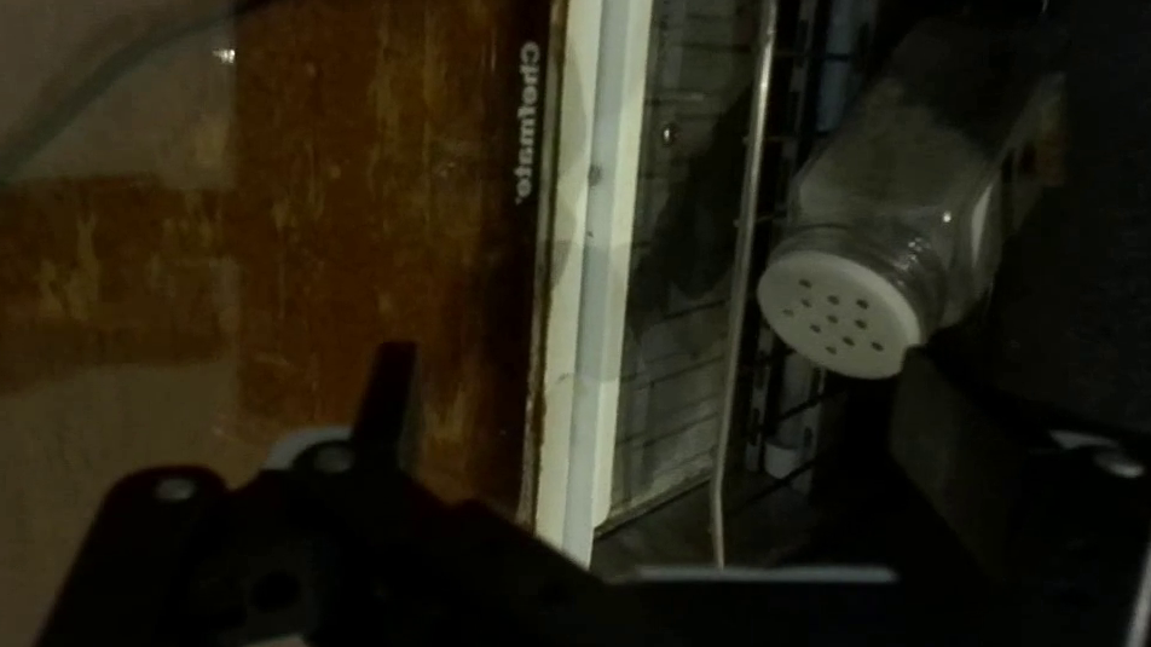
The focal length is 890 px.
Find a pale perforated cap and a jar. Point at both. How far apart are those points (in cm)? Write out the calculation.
Pale perforated cap: at (837, 310), depth ≈ 21.1 cm
Jar: at (901, 213), depth ≈ 20.8 cm
Gap in the image plane ≈ 2.7 cm
Depth gap = 21.1 - 20.8 = 0.3 cm
Distance = √(gap in the image plane² + depth gap²) = √(2.7² + 0.3²) = 2.7 cm
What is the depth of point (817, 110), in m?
0.29
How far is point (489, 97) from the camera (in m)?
0.24
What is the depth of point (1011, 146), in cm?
21.6
